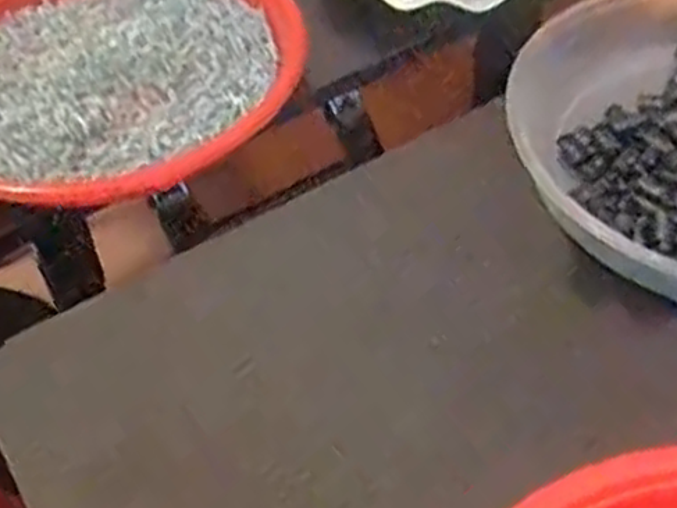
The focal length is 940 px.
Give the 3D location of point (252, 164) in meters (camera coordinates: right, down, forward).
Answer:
(-0.061, -0.063, 0.657)

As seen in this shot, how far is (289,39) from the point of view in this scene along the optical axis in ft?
1.822

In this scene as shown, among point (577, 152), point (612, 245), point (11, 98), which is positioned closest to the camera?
point (612, 245)

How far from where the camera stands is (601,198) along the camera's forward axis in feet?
1.526

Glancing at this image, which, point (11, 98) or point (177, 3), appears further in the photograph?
point (177, 3)

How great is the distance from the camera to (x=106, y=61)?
0.571 metres

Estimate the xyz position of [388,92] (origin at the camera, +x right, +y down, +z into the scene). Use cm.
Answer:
(3.5, -11.4, 65.8)

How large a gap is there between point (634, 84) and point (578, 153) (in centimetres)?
8.2

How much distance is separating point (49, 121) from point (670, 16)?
0.374m

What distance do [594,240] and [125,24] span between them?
0.332 m

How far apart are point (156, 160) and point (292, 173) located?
18.3 cm

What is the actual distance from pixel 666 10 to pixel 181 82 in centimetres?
29.3

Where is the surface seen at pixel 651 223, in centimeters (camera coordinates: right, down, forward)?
(14.1, -1.4, 43.0)

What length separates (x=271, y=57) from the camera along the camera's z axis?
564mm

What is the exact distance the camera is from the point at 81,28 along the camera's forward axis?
23.86 inches

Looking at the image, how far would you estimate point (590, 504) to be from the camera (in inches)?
13.59

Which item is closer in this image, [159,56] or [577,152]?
[577,152]

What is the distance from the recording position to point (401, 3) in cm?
58.4

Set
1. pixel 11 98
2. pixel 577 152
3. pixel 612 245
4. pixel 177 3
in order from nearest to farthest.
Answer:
pixel 612 245 → pixel 577 152 → pixel 11 98 → pixel 177 3

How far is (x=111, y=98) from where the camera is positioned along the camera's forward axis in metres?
0.551

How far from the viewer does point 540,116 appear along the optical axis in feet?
1.621

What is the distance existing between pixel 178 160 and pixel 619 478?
0.283m

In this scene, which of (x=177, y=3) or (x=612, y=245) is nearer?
(x=612, y=245)
